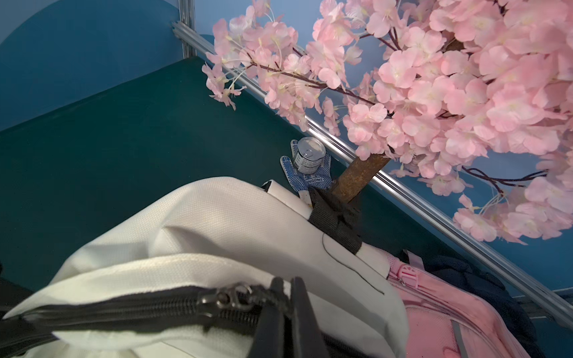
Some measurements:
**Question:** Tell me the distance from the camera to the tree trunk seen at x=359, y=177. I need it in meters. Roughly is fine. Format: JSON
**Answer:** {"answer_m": 0.48}

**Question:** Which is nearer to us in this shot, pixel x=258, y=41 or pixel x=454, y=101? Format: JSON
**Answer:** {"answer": "pixel x=454, y=101"}

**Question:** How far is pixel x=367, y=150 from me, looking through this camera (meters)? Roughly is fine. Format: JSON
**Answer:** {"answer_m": 0.34}

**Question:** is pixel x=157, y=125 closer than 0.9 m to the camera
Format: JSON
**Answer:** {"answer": true}

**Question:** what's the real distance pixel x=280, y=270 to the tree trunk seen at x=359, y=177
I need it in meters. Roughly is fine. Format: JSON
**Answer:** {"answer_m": 0.38}

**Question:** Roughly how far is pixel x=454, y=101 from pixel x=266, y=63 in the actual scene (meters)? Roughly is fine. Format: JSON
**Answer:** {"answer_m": 0.22}

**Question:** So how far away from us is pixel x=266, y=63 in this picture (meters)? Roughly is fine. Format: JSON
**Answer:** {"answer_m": 0.29}

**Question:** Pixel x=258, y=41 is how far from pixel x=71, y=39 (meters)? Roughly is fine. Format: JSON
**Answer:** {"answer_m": 0.53}

